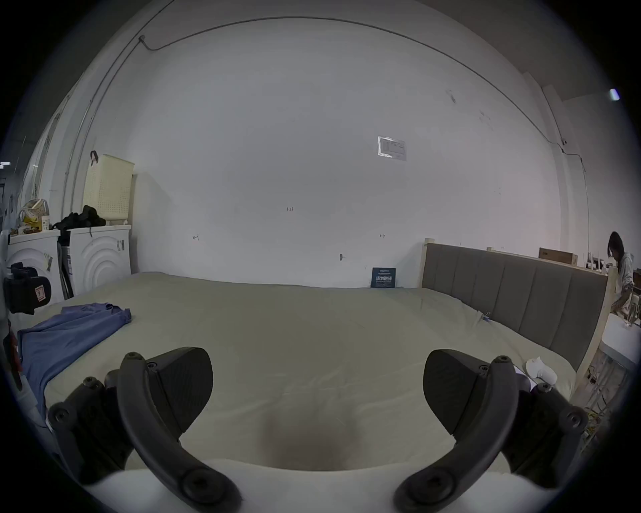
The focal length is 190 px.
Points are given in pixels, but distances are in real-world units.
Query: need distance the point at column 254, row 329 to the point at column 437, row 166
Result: Looks like 1580 millimeters.
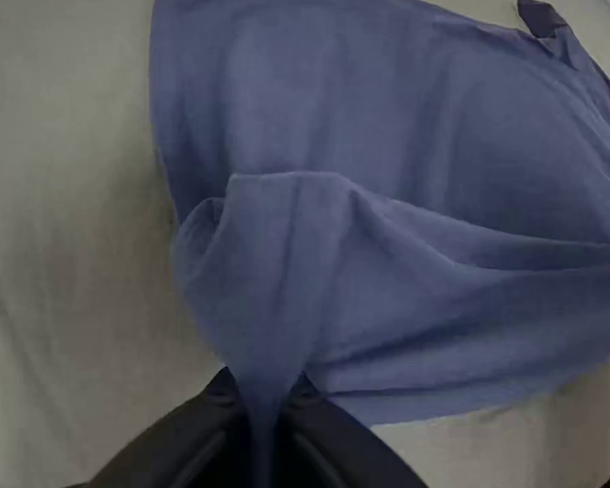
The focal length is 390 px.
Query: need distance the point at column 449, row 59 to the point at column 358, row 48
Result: Looks like 98 millimeters.
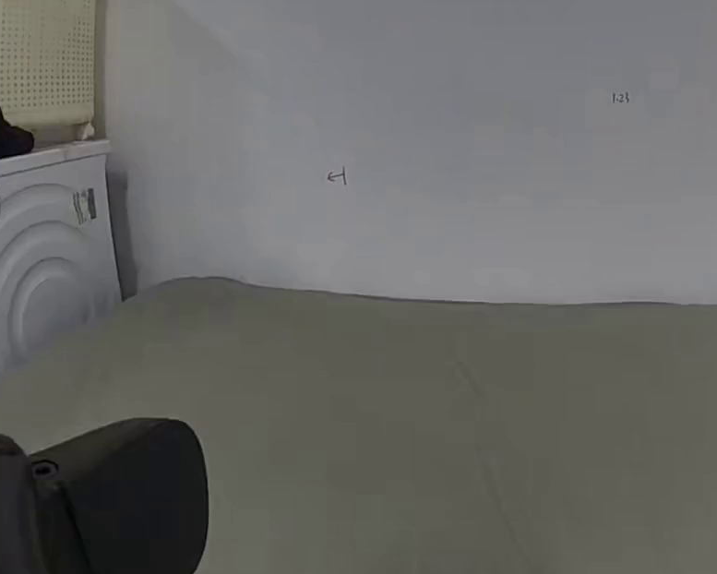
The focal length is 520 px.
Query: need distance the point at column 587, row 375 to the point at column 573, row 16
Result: Looks like 759 millimeters.
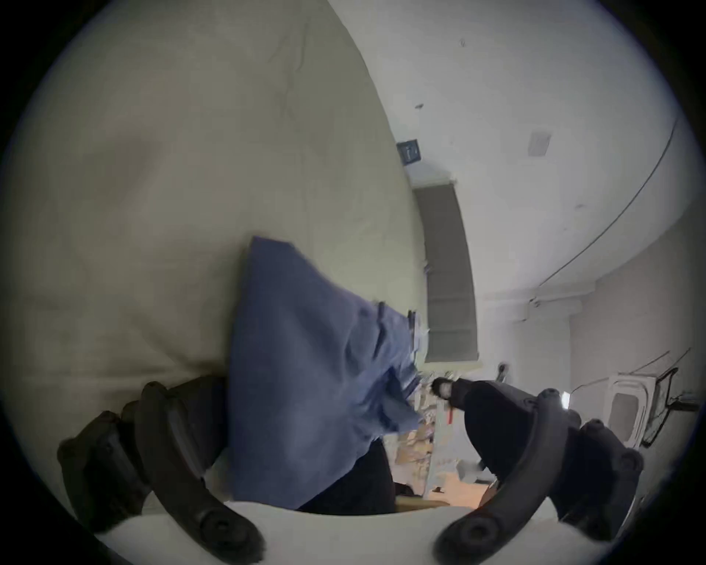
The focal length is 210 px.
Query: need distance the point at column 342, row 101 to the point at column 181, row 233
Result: Looks like 321 millimeters.
